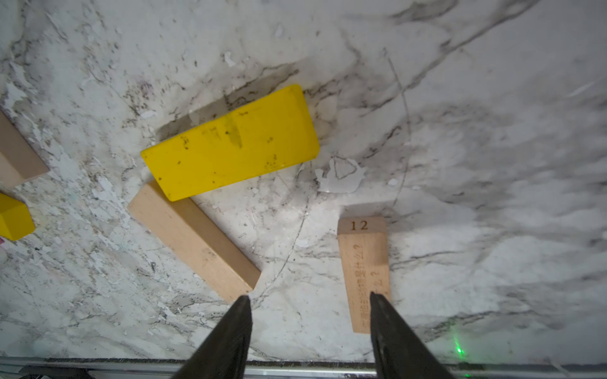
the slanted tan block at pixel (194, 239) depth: 13.2 cm
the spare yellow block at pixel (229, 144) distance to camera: 9.8 cm
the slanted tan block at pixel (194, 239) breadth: 3.2 cm
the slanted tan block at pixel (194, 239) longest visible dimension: 8.9 cm
